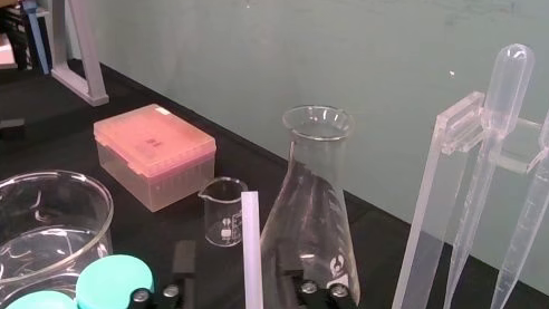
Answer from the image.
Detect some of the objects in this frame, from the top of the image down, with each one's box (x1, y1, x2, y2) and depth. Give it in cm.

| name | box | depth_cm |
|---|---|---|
| orange plastic box | [94, 105, 216, 212] | 42.3 |
| small glass beaker | [199, 177, 248, 247] | 39.9 |

